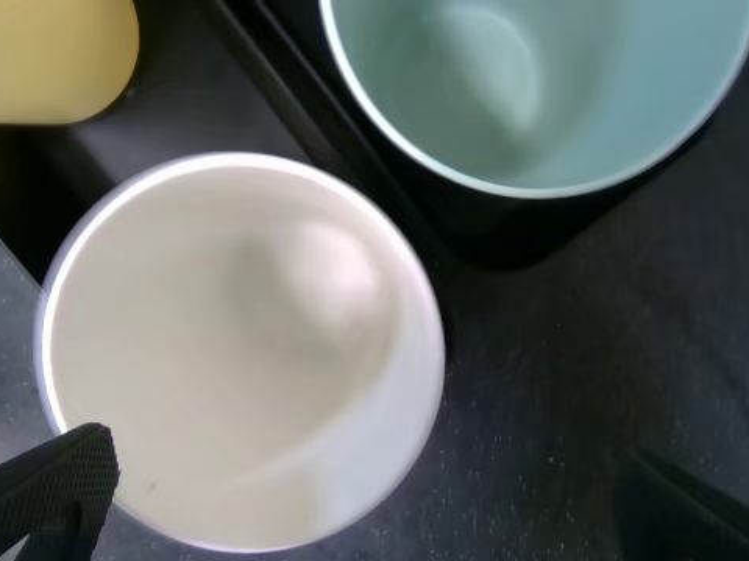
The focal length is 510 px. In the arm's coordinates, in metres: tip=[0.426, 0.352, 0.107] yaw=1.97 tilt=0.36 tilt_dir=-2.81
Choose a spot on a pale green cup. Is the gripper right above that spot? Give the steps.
Pale green cup: pixel (537, 86)
Spot straight below the gripper: (360, 362)
Offset right in the picture ≈ 0.057 m
Offset up in the picture ≈ 0.091 m
Picture right, in the arm's axes = (cos(yaw), sin(yaw)) = (cos(1.97), sin(1.97)) = (-0.389, 0.921)
Picture up, in the arm's axes = (-sin(yaw), cos(yaw)) = (-0.921, -0.389)
Move = offset right × picture right + offset up × picture up = 0.057 × (-0.389, 0.921) + 0.091 × (-0.921, -0.389) = (-0.106, 0.017) m
New position = tip + move = (0.426, 0.352) + (-0.106, 0.017) = (0.320, 0.369) m
Distance to move = √((-0.106)² + 0.017²) = 0.107 m
Lined up (within 0.02 m)? 0.107 ≥ 0.02, so no
